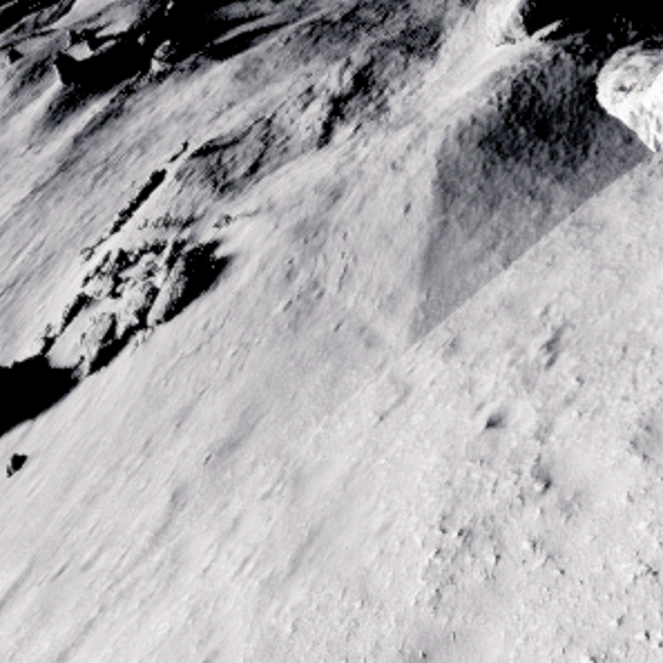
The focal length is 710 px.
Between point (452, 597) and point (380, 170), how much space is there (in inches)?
484

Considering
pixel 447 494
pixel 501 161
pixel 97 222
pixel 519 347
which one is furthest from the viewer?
pixel 97 222

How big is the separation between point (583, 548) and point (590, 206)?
738cm

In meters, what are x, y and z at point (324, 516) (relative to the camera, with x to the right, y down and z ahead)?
(-0.10, 2.20, 9.64)

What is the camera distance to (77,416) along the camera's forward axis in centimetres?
1880

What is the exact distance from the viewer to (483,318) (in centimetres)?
1151

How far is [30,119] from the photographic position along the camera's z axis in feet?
233

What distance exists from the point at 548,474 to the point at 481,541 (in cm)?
96

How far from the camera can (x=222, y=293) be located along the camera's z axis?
17784 mm

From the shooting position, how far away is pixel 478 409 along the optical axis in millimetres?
9502

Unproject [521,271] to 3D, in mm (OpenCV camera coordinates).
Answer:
(3146, -1082, 12023)

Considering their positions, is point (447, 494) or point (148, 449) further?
point (148, 449)

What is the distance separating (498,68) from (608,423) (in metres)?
13.9

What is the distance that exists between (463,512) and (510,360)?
2628 mm

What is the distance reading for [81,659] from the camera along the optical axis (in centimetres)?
1052

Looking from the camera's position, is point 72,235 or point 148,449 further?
point 72,235

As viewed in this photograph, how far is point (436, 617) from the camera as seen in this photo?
23.3ft

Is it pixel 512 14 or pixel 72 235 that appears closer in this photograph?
pixel 512 14

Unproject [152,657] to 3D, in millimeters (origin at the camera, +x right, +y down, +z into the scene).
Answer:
(-2144, 3728, 9435)

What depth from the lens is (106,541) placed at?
12993 millimetres

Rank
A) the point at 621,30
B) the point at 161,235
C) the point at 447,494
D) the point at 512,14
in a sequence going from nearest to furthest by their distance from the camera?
1. the point at 447,494
2. the point at 621,30
3. the point at 512,14
4. the point at 161,235

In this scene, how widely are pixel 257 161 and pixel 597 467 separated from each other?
2096 centimetres

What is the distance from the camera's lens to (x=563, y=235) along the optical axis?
12112mm
